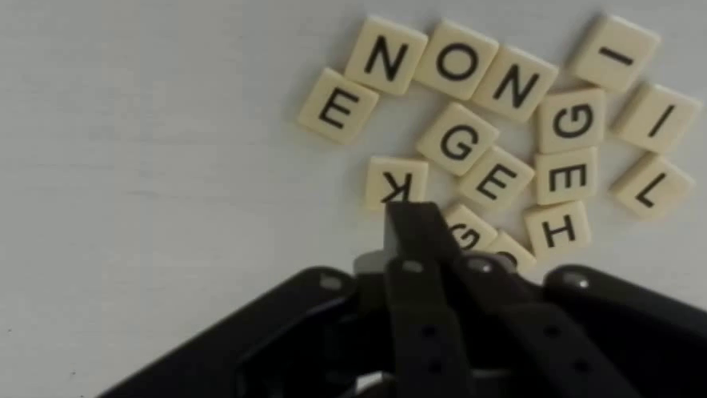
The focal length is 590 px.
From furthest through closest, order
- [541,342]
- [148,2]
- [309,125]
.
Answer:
[309,125] → [148,2] → [541,342]

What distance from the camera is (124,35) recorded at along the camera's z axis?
0.526 feet

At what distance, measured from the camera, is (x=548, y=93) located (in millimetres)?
178

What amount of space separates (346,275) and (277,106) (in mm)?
71

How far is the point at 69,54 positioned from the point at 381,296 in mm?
113

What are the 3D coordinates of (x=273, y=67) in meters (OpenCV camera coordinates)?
(-0.024, -0.038, 0.169)

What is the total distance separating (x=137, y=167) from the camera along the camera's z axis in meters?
0.183

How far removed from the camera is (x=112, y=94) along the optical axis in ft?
0.555

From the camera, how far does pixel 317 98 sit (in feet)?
0.569

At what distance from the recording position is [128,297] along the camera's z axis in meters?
0.210

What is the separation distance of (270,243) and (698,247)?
0.149 metres

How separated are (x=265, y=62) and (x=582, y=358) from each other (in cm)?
11.5

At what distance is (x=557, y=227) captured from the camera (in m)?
0.202

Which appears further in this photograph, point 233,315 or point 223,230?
point 223,230

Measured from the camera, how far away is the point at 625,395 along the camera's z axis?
0.278 ft

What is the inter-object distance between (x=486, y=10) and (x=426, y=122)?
36 millimetres

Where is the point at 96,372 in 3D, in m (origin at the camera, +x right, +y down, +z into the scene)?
(-0.102, 0.069, 0.229)

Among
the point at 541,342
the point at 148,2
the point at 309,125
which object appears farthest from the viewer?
the point at 309,125

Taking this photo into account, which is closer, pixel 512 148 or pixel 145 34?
pixel 145 34

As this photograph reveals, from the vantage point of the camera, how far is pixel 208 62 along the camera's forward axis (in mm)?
166

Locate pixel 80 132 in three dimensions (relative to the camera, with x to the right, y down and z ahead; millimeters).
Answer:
(-84, -20, 175)

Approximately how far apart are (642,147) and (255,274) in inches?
5.21
